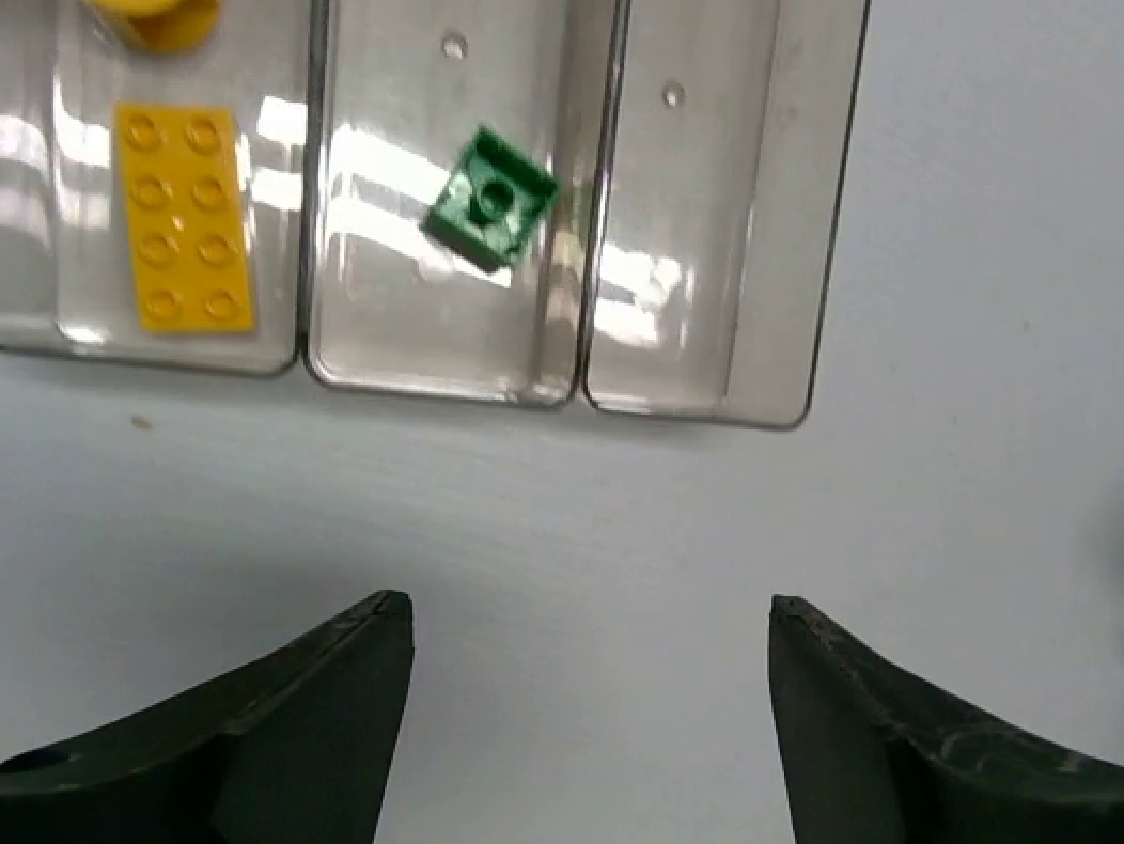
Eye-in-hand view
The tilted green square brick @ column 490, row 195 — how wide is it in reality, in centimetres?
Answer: 3.2 centimetres
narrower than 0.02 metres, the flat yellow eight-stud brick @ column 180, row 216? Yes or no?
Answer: no
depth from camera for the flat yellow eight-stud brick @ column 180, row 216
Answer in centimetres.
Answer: 24.5 centimetres
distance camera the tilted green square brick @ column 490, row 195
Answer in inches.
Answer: 10.9 inches
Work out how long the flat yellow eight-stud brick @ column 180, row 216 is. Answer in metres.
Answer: 0.064 metres
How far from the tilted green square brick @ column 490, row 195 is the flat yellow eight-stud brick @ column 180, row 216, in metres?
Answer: 0.094 metres
